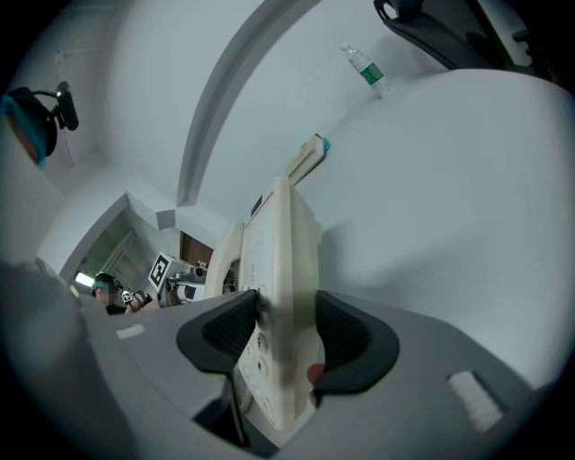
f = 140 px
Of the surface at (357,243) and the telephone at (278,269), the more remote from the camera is the surface at (357,243).
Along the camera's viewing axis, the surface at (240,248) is 0.146 m out.
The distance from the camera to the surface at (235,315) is 0.069 m.
